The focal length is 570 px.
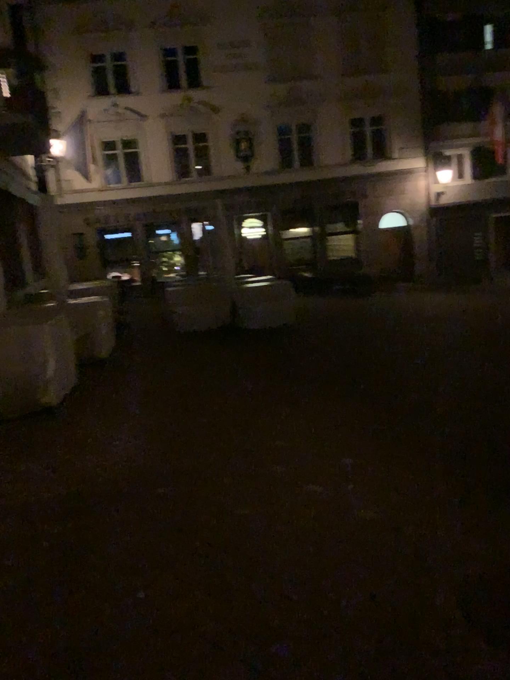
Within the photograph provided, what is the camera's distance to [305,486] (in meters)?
3.74

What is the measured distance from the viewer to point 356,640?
2.27 meters

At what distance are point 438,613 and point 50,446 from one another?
3.23 m

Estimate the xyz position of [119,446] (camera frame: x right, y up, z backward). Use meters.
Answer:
(-1.08, -0.91, -4.53)

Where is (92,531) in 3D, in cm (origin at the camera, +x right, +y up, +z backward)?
(-91, -112, -319)

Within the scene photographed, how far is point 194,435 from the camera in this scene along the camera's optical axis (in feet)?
15.7

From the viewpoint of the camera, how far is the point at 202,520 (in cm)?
328

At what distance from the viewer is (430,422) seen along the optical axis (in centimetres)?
486

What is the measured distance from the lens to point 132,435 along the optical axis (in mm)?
4781

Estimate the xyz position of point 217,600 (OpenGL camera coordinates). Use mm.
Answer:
(-162, -1209, -2549)

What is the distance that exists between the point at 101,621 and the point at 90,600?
0.17 meters

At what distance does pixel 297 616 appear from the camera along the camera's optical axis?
2426 millimetres

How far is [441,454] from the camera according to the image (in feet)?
13.8

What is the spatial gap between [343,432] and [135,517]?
204 cm

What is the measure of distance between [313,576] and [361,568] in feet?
0.82

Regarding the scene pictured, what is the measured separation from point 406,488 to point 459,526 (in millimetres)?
512

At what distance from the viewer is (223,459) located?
4.23m
